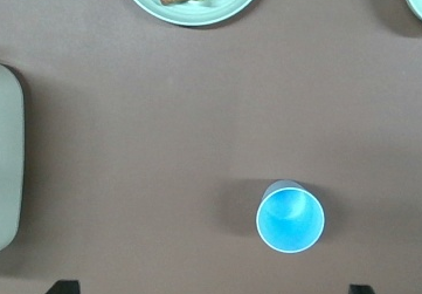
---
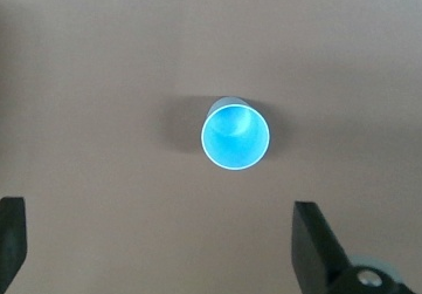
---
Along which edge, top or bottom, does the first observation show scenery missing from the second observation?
top

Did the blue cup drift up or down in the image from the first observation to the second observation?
up

